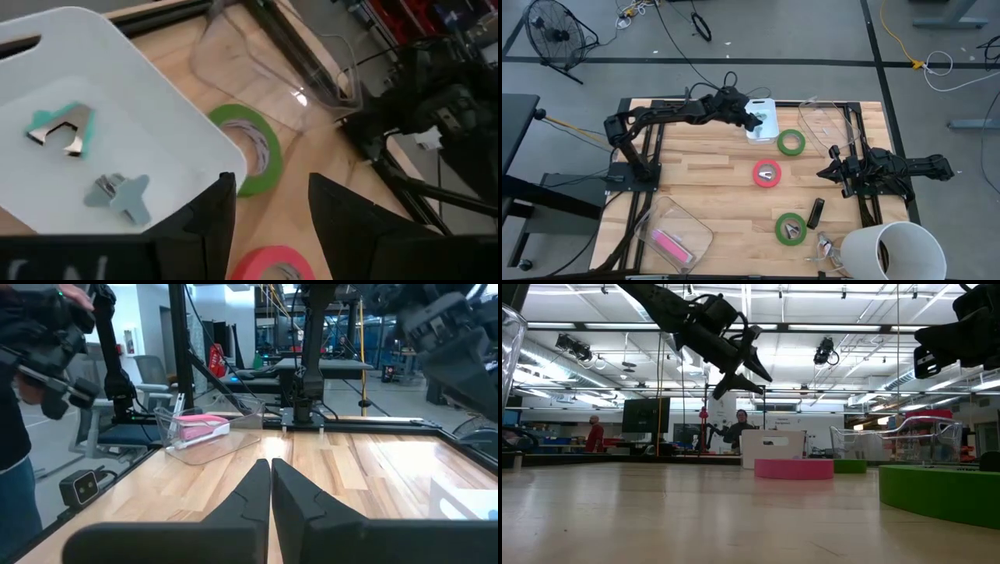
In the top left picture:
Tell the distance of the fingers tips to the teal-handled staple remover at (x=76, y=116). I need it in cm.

20.5 centimeters

